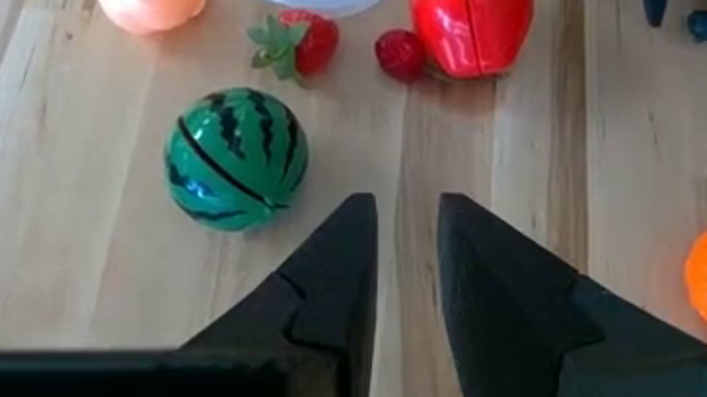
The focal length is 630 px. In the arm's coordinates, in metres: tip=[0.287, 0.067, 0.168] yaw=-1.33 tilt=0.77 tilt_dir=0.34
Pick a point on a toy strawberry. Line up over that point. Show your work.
Toy strawberry: at (300, 47)
Going straight down, the gripper lands at: (426, 328)
Error right in the image ≈ -0.054 m
Error up in the image ≈ 0.128 m
Image right, in the arm's axes = (cos(yaw), sin(yaw)) = (cos(-1.33), sin(-1.33)) = (0.238, -0.971)
Image up, in the arm's axes = (-sin(yaw), cos(yaw)) = (0.971, 0.238)
Move = error right · image right + error up · image up = -0.054 · (0.238, -0.971) + 0.128 · (0.971, 0.238) = (0.111, 0.083) m
New position = tip + move = (0.287, 0.067) + (0.111, 0.083) = (0.398, 0.150) m
Distance to move = √(0.111² + 0.083²) = 0.139 m
Already lined up (within 0.02 m)? 0.139 ≥ 0.02, so no
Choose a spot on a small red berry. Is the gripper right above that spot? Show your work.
Small red berry: at (398, 55)
Going straight down, the gripper lands at: (426, 328)
Error right in the image ≈ -0.008 m
Error up in the image ≈ 0.124 m
Image right, in the arm's axes = (cos(yaw), sin(yaw)) = (cos(-1.33), sin(-1.33)) = (0.238, -0.971)
Image up, in the arm's axes = (-sin(yaw), cos(yaw)) = (0.971, 0.238)
Move = error right · image right + error up · image up = -0.008 · (0.238, -0.971) + 0.124 · (0.971, 0.238) = (0.118, 0.037) m
New position = tip + move = (0.287, 0.067) + (0.118, 0.037) = (0.405, 0.104) m
Distance to move = √(0.118² + 0.037²) = 0.124 m
Lined up (within 0.02 m)? 0.124 ≥ 0.02, so no
